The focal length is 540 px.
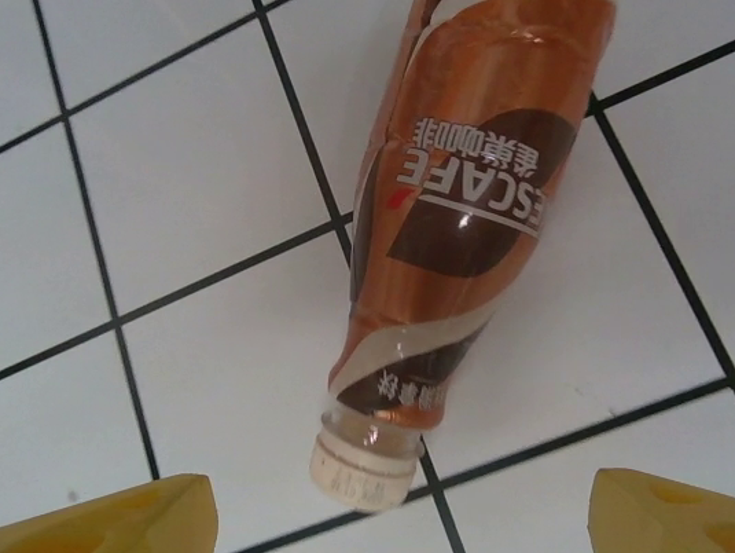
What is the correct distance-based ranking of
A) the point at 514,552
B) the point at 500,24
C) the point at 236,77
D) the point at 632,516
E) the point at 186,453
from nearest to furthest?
1. the point at 632,516
2. the point at 500,24
3. the point at 514,552
4. the point at 186,453
5. the point at 236,77

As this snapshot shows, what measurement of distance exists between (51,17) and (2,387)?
16.9 centimetres

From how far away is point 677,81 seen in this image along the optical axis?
0.181 m

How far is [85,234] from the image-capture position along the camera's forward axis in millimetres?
233

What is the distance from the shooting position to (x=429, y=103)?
140 mm

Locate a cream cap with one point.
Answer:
(364,467)

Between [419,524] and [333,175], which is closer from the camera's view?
[419,524]

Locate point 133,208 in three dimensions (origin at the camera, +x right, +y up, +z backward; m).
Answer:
(-0.096, 0.028, -0.229)

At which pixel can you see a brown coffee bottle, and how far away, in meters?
[466, 198], 0.136 meters

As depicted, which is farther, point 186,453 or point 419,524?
point 186,453

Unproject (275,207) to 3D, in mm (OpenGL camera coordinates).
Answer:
(-35, 27, -212)

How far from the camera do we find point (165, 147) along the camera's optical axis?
23.1 centimetres

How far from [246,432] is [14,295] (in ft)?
0.408

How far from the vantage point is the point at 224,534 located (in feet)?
0.630

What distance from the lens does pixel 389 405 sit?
0.492 ft

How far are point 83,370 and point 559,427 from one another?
18.4cm

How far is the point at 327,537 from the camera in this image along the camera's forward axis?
182 mm

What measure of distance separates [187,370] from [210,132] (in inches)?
3.78

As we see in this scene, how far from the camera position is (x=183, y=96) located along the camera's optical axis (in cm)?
23.3
